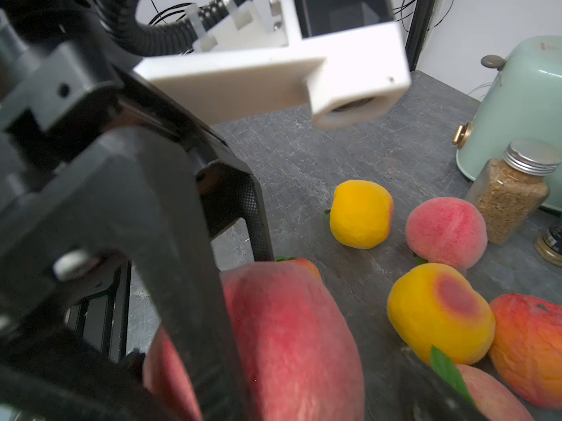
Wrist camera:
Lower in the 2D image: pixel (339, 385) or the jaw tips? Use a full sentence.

Pixel (339, 385) is lower in the 2D image.

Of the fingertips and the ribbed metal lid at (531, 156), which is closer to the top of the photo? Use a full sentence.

The ribbed metal lid at (531, 156) is nearer the top of the photo than the fingertips.

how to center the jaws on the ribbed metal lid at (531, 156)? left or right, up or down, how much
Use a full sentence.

For a straight-on approach to the ribbed metal lid at (531, 156), shift the end effector 251 millimeters to the right and 5 millimeters up.

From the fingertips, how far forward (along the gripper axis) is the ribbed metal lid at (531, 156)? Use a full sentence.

Depth-wise, along the approach, the ribbed metal lid at (531, 156) lies in front of the fingers by 175 millimeters.

